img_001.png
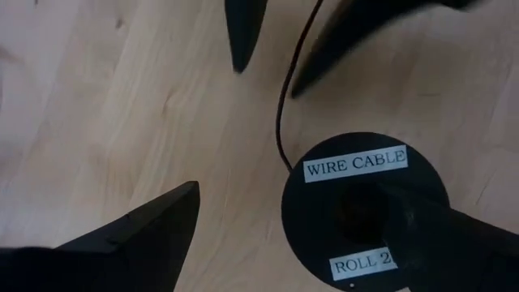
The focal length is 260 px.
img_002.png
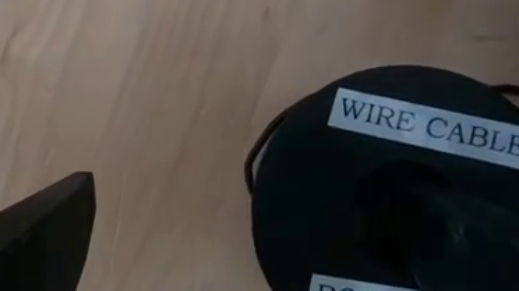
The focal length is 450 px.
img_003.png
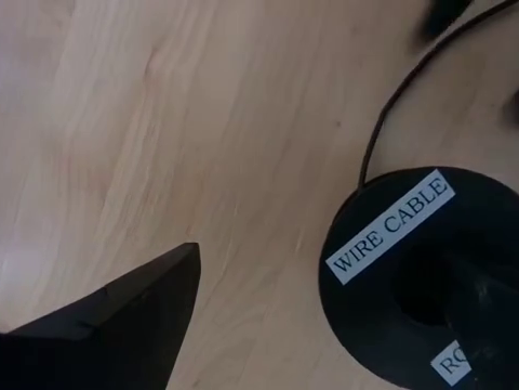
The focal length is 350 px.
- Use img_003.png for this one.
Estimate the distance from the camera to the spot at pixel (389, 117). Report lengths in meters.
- 0.130 m
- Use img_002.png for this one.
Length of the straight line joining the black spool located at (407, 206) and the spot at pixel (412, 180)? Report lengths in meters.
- 0.006 m
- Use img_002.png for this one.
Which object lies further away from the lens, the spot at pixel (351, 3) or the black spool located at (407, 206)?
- the spot at pixel (351, 3)
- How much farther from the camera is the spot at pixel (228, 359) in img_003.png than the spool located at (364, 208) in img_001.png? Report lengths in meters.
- 0.043 m
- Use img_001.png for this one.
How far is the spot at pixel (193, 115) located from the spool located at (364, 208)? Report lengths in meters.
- 0.109 m
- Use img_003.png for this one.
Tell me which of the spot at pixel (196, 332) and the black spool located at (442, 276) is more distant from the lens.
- the spot at pixel (196, 332)
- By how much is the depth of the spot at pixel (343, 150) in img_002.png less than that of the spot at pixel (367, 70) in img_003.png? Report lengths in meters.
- 0.026 m
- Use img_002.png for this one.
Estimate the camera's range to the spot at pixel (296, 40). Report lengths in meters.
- 0.138 m
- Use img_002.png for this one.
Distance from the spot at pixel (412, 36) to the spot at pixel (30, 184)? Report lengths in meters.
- 0.128 m
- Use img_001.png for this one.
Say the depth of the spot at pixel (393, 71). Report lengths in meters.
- 0.141 m
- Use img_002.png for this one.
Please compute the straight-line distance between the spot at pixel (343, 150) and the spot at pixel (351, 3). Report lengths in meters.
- 0.055 m
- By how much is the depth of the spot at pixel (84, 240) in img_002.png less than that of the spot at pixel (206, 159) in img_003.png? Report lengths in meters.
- 0.052 m
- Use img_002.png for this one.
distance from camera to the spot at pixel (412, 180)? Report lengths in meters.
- 0.105 m
